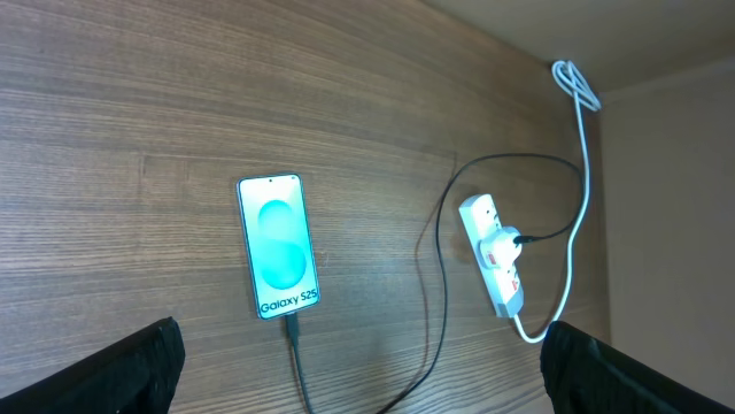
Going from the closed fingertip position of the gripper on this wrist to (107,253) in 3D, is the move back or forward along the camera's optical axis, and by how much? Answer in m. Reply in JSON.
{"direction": "forward", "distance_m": 0.211}

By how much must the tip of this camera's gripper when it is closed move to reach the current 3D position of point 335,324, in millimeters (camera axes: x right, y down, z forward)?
(-36, 101, 333)

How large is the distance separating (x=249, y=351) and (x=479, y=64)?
54.7 centimetres

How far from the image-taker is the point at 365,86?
0.475 meters

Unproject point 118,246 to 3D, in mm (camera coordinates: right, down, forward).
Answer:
(-210, 33, 311)

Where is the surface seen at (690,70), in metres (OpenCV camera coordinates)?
(0.653, -0.278, 0.746)

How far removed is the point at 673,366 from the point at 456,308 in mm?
573

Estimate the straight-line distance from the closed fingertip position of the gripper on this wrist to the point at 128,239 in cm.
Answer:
30.0

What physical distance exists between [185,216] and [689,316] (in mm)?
933

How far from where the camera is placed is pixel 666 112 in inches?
30.64

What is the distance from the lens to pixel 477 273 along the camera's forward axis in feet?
1.904

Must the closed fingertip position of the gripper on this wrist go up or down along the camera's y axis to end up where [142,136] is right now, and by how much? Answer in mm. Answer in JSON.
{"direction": "up", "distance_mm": 97}

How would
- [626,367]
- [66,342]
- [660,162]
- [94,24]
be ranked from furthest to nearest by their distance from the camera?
[660,162] → [94,24] → [66,342] → [626,367]

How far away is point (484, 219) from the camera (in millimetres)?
561

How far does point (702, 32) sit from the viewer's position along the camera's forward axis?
651 millimetres

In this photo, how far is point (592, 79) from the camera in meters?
0.815

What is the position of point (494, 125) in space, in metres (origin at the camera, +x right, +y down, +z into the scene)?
(0.214, -0.139, 0.631)

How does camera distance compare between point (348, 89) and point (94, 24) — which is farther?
point (348, 89)

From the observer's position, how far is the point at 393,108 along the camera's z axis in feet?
1.642

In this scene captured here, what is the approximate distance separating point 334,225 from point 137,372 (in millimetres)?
359

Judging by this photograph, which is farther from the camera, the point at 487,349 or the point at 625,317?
the point at 625,317

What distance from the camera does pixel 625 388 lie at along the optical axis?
67 mm

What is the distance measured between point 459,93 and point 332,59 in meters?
0.231

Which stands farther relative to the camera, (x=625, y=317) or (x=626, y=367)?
(x=625, y=317)

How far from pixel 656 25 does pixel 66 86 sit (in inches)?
32.91

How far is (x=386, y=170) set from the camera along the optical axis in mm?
487

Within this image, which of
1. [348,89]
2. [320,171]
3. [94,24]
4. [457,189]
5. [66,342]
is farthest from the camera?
[457,189]
